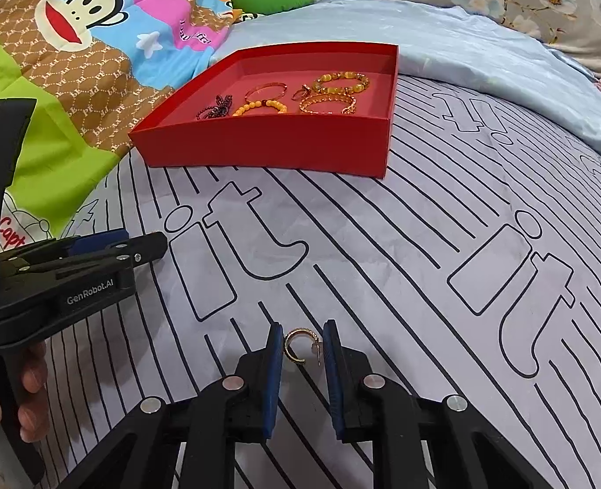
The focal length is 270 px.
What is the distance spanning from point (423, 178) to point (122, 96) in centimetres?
44.0

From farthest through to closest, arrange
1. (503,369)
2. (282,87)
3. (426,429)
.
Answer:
1. (282,87)
2. (503,369)
3. (426,429)

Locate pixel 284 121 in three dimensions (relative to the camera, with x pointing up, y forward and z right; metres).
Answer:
(0.082, 0.167, -0.011)

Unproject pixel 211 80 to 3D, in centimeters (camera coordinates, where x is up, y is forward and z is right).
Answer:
(22.3, 30.7, -12.0)

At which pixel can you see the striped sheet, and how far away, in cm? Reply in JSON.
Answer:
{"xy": [390, 254], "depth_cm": 15.1}

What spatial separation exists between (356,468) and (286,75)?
1.396 feet

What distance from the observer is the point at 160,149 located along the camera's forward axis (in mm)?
224

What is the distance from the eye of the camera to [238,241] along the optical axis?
0.569 ft

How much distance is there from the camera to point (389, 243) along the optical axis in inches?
6.09

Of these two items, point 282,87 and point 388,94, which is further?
point 282,87

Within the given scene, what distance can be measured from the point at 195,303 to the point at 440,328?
139mm

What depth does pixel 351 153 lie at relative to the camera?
0.576 ft

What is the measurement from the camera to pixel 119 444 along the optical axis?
0.042 meters

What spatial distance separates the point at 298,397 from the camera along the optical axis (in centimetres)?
11.5

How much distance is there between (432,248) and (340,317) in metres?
0.069

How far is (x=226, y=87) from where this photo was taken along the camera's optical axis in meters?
0.339

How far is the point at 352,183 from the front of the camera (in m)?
0.186

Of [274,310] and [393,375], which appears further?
[274,310]
